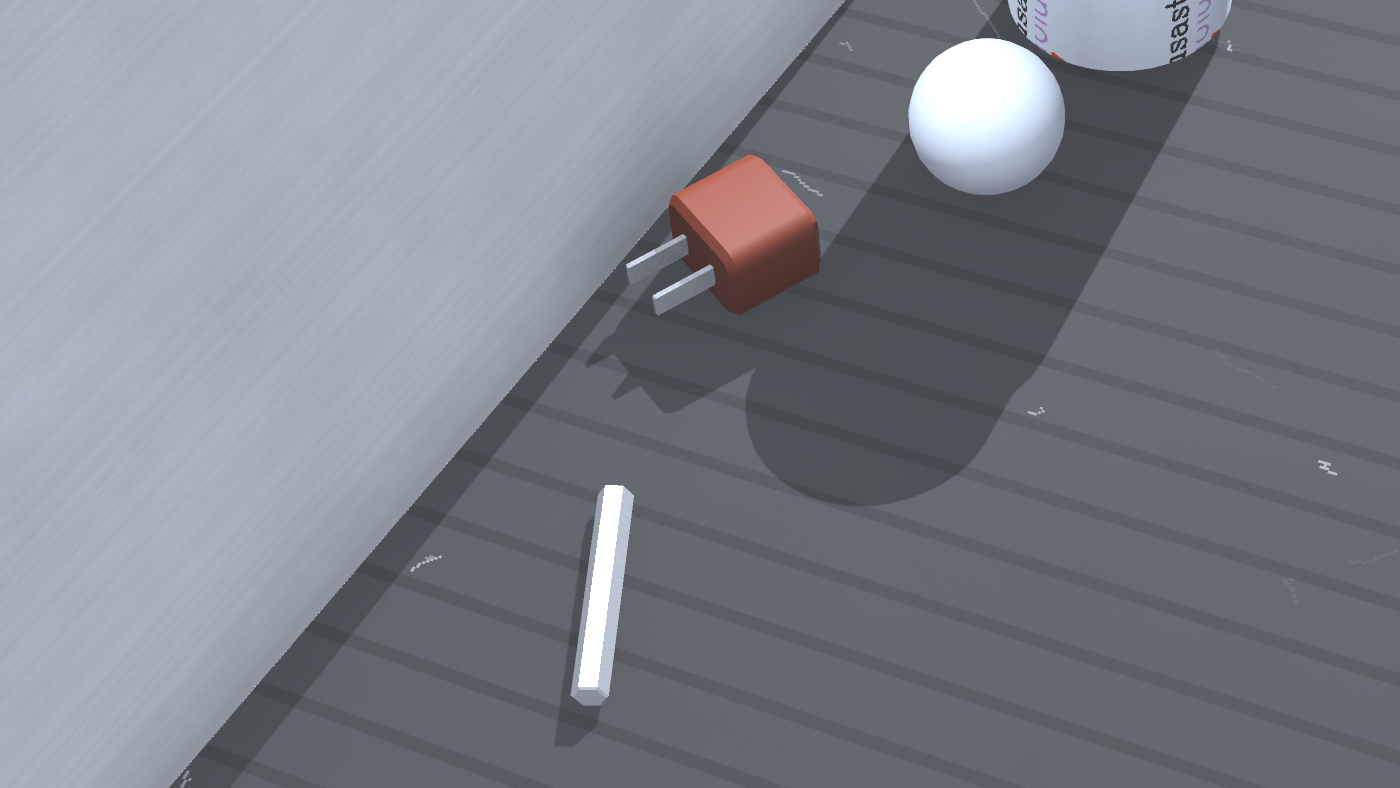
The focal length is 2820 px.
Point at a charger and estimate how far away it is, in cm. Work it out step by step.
Location: (735, 239)
Edges: (687, 187), (753, 308)
Span in the image = sqrt((753 - 687)^2 + (308 - 187)^2) = 138 px
Actual span: about 3.5 cm
Depth = focal length * actual span / span in the image = 2820 * 3.5 / 138 = 71.5 cm
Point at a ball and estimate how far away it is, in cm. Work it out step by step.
Location: (986, 116)
Edges: (931, 172), (1042, 61)
Span in the image = sqrt((1042 - 931)^2 + (172 - 61)^2) = 157 px
Actual span: about 3.9 cm
Depth = focal length * actual span / span in the image = 2820 * 3.9 / 157 = 70.1 cm
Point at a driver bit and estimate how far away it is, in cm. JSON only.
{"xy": [602, 596], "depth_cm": 65.3}
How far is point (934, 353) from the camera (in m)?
0.700
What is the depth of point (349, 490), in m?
0.656
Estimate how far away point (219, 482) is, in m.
0.608
